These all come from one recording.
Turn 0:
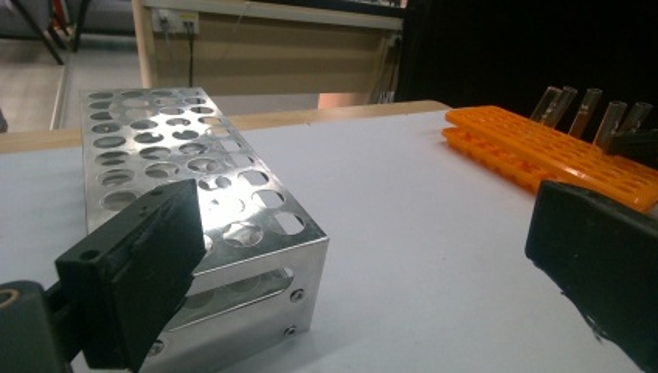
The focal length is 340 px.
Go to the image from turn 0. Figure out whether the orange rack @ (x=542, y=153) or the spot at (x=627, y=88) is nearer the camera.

the orange rack @ (x=542, y=153)

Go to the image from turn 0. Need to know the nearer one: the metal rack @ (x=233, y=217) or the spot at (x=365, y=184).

the metal rack @ (x=233, y=217)

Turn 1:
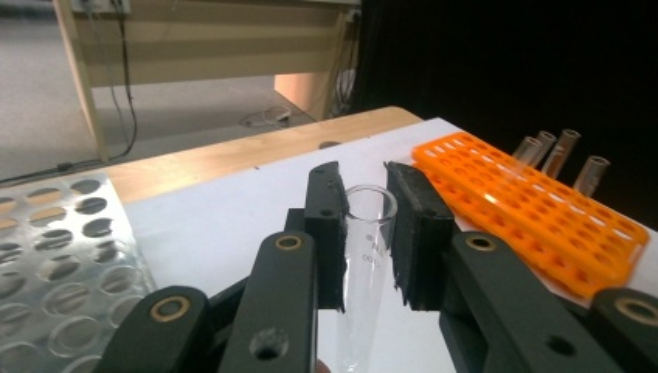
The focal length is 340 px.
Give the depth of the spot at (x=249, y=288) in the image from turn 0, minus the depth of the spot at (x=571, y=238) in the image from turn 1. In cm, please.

-16.8 cm

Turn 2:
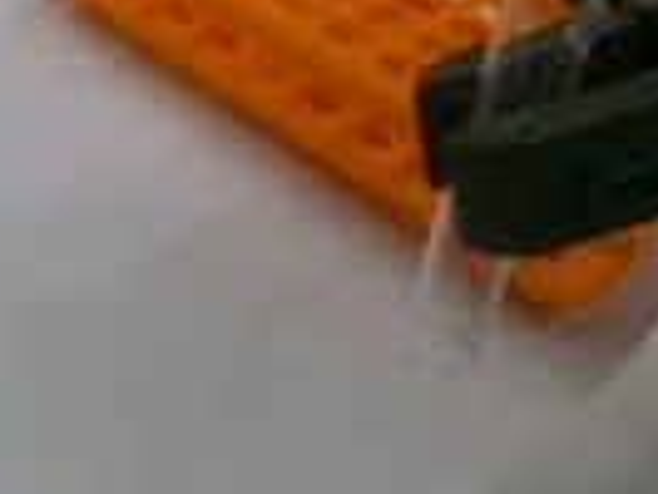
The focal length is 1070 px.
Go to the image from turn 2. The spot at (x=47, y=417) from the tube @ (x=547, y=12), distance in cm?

16.0 cm

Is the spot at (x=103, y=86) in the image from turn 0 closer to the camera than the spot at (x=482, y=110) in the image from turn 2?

no

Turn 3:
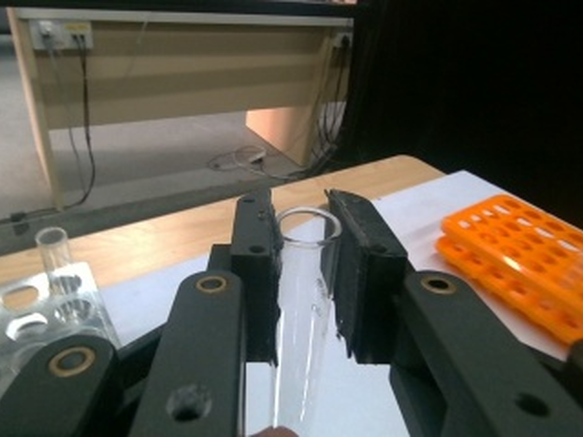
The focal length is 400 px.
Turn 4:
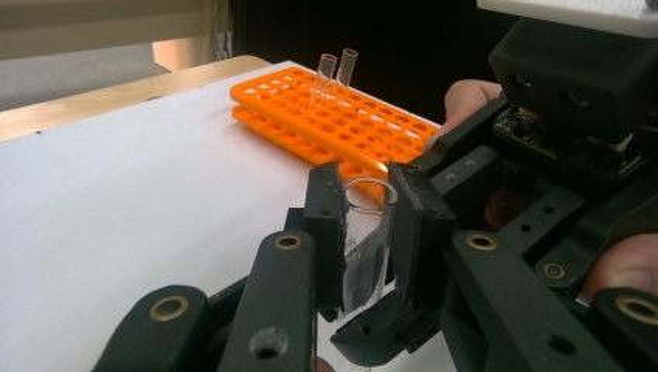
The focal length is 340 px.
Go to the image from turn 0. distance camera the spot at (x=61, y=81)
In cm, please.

241.5 cm

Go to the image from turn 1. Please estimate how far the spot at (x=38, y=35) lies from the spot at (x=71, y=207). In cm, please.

331.5 cm

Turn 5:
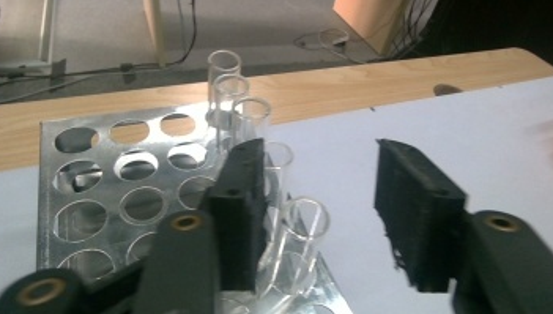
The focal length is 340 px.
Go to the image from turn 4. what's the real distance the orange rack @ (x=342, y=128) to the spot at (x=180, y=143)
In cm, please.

17.7 cm

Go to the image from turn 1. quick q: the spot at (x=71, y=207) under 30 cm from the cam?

yes

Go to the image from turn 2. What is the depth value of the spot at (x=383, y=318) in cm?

32.8 cm

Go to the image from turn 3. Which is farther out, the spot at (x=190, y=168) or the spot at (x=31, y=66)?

the spot at (x=190, y=168)

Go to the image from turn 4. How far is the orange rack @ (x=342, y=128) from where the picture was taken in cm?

35.2 cm

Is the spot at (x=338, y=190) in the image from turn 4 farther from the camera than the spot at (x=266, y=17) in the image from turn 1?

no

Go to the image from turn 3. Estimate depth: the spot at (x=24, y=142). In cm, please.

187.9 cm

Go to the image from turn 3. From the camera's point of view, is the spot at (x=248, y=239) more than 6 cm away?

yes

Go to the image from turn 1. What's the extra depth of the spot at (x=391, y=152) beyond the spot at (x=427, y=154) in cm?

8.7 cm

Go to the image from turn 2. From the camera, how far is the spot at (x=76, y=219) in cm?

31.9 cm

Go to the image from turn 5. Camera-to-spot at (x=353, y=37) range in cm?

199.0 cm

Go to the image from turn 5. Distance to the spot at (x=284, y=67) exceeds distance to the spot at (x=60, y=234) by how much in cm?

152.5 cm

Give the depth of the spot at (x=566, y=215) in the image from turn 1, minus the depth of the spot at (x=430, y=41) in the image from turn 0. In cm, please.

-111.5 cm

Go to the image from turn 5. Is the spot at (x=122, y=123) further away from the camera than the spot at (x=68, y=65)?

no

